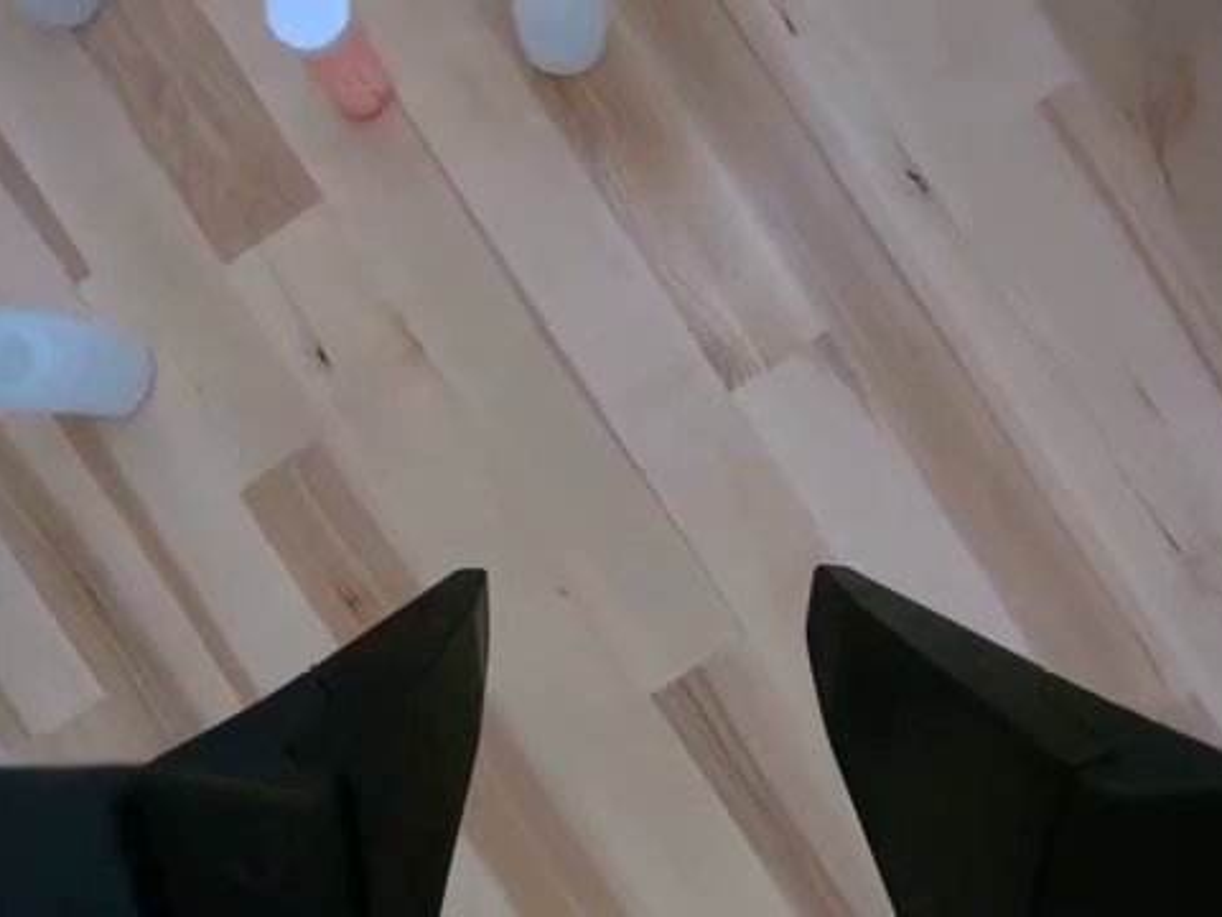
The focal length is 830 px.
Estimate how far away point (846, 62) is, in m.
0.31
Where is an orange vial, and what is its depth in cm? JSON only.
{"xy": [347, 72], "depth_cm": 27.6}
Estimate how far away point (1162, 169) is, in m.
0.30
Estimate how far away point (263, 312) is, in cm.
31.2
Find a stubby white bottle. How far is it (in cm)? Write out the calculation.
Position in the image: (568, 42)
Edges: (520, 38), (607, 38)
Apparent size = 607 − 520 = 87 px
Real size ≈ 3.1 cm
Distance = focal length × real size / apparent size = 830 × 3.1 / 87 = 29.6 cm
